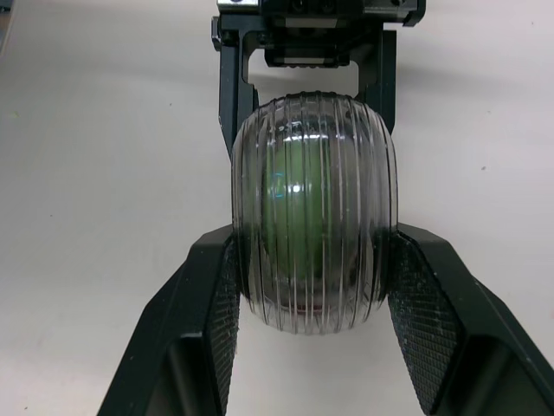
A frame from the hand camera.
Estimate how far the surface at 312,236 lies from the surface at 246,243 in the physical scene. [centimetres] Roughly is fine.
2
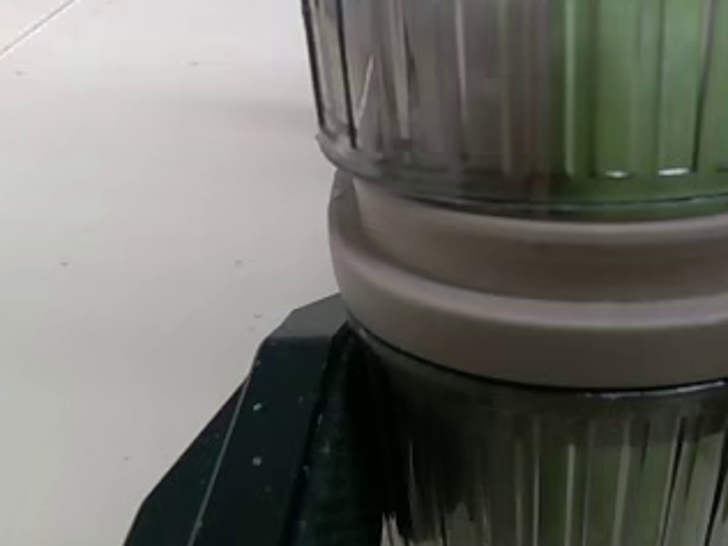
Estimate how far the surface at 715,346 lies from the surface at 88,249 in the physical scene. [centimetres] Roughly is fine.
15
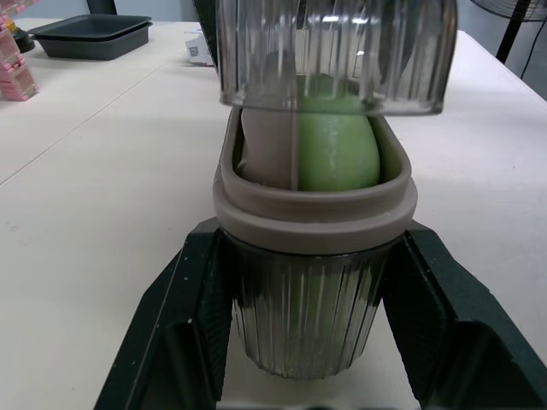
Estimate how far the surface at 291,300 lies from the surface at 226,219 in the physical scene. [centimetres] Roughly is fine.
2
